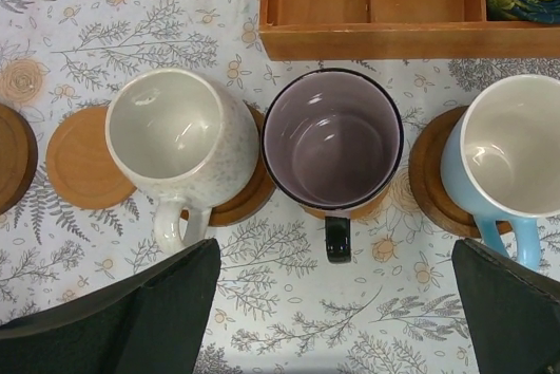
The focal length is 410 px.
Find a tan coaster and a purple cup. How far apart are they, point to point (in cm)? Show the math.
Tan coaster: at (16, 143), depth ~ 35.3 cm
Purple cup: at (332, 137), depth ~ 33.8 cm
Offset across the image ~ 27.4 cm
Depth offset = 35.3 - 33.8 = 1.5 cm
Distance = sqrt(offset across the image**2 + depth offset**2) = sqrt(27.4**2 + 1.5**2) = 27.4 cm
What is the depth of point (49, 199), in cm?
35.6
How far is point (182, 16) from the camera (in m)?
0.372
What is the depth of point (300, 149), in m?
0.334
